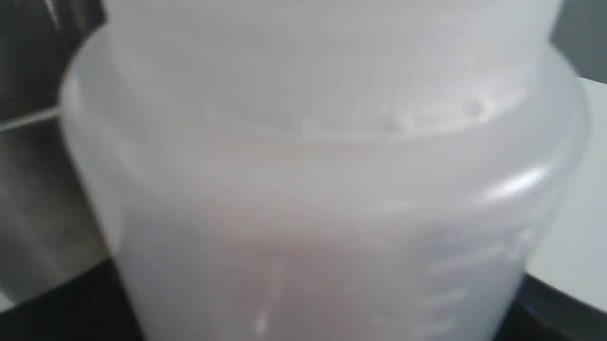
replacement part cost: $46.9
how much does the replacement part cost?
it costs $46.9
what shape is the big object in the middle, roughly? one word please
cylindrical
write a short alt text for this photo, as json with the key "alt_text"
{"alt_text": "blurry close-up of a translucent white plastic container"}
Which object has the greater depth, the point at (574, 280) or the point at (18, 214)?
point at (574, 280)
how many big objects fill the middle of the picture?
there's just one big object in the middle.
